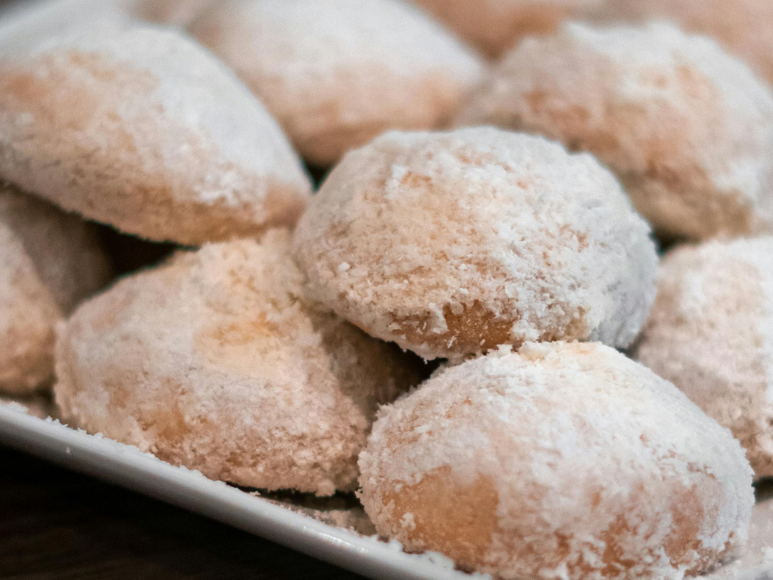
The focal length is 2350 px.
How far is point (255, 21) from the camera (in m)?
0.33
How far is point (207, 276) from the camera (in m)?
0.29
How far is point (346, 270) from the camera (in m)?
0.28
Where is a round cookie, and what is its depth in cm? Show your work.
Pixel: (558, 472)
Edges: (364, 450), (750, 494)
Span in the image = √((750 − 364)² + (494 − 450)²) = 388 px
True span ≈ 4.4 cm
Distance = focal length × true span ÷ span in the image = 2350 × 4.4 ÷ 388 = 26.6 cm
